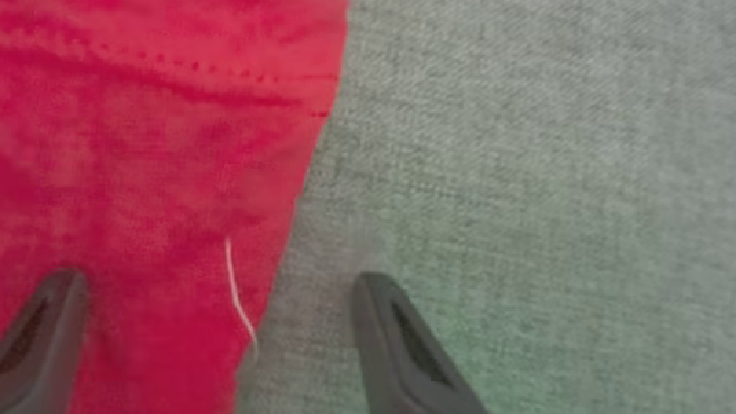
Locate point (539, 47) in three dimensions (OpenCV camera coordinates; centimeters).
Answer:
(3.3, -3.1, 14.3)

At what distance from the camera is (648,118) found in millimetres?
150

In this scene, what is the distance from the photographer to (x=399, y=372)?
93 millimetres

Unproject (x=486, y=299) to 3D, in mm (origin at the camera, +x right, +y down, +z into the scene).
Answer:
(21, 17, 132)

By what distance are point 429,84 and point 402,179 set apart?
1.9 centimetres

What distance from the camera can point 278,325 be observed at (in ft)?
0.389

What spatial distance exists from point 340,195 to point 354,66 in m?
0.025

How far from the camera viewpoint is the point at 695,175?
0.152 m

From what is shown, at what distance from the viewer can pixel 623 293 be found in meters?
0.143

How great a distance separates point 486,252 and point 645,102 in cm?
4.7

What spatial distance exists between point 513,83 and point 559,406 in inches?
2.37

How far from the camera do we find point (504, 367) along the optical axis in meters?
0.132

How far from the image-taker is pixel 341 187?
0.125 metres

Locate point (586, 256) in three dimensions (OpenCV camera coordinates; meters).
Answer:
(0.040, 0.009, 0.141)

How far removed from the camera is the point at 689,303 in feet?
0.485

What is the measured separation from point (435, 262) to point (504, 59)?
4.2 centimetres

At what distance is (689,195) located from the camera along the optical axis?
0.151m

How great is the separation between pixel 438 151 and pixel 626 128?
41 millimetres
